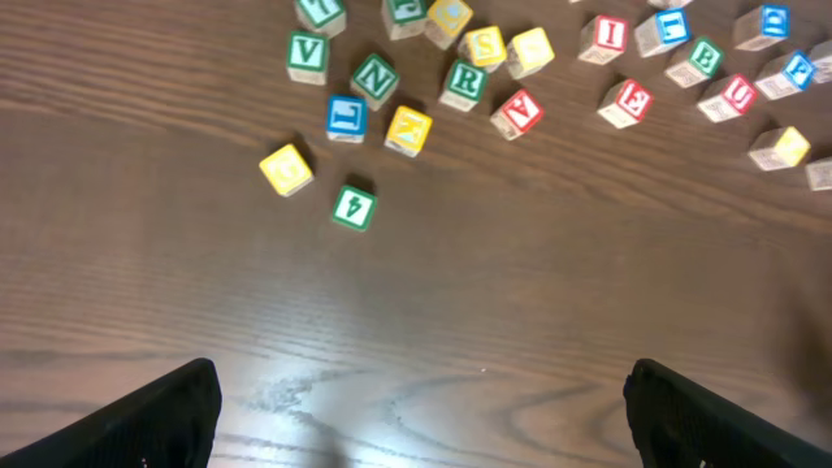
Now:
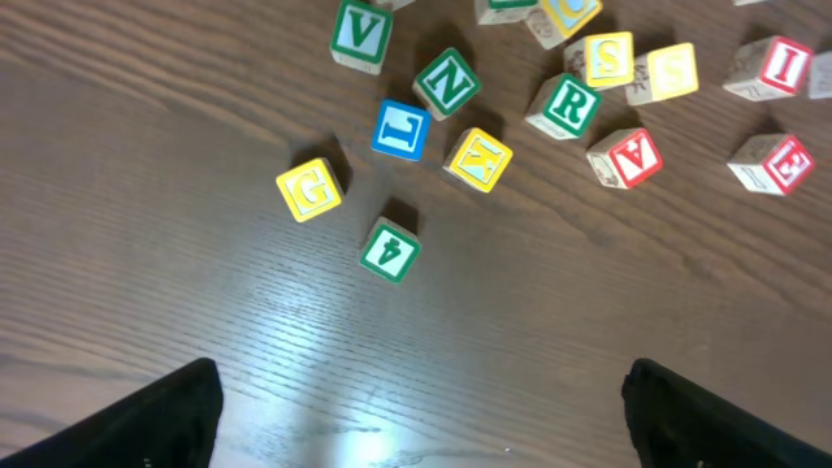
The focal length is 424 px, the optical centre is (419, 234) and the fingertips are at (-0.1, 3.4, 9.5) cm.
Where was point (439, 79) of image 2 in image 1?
[368, 76]
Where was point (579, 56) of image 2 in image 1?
[465, 48]
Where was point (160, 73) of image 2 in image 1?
[161, 106]
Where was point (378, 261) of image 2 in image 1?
[346, 215]
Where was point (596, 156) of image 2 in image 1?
[496, 117]
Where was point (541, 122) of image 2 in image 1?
[449, 98]
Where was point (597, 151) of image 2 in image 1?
[495, 113]
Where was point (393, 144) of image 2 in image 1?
[342, 126]
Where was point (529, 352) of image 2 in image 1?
[483, 282]
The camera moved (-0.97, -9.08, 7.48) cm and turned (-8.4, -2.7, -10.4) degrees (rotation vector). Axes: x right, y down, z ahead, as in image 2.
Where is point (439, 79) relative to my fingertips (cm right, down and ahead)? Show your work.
Match in image 1: (368, 76)
Lens distortion: small
With the camera's turn undone = (368, 76) rotated by (8.4, 2.7, 10.4) degrees = (422, -4)
Disparity in y = -4 - 79 = -83 px
Pixels from centre = -4 - 234 = -238 px
Depth = (focal length * move down - pixels from centre * move ahead) / disparity = (424 * (-9.08) - (-238) * 7.48) / (-83) = (-3849.92 - (-1780.24)) / (-83) = -2069.68 / (-83) = 24.9 cm
Right of the camera = (x - centre x) * depth / focal length = (439 - 419) * 24.9 / 424 = 1.2 cm
Down from the camera = (y - centre y) * depth / focal length = (79 - 234) * 24.9 / 424 = -9.1 cm
From the fingertips = (right, down, depth) - fingertips = (1.2, -9.1, 24.9) - (-0.1, 3.4, 9.5) = (1.3, -12.5, 15.4) cm
Between the fingers? no
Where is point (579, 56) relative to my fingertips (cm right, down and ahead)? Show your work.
Match in image 1: (465, 48)
Lens distortion: small
With the camera's turn undone = (465, 48) rotated by (8.4, 2.7, 10.4) degrees = (532, -19)
Disparity in y = -19 - 56 = -75 px
Pixels from centre = -19 - 234 = -253 px
Depth = (focal length * move down - pixels from centre * move ahead) / disparity = (424 * (-9.08) - (-253) * 7.48) / (-75) = (-3849.92 - (-1892.44)) / (-75) = -1957.48 / (-75) = 26.1 cm
Right of the camera = (x - centre x) * depth / focal length = (579 - 419) * 26.1 / 424 = 9.8 cm
Down from the camera = (y - centre y) * depth / focal length = (56 - 234) * 26.1 / 424 = -11.0 cm
From the fingertips = (right, down, depth) - fingertips = (9.8, -11.0, 26.1) - (-0.1, 3.4, 9.5) = (9.9, -14.4, 16.6) cm
Between the fingers? no
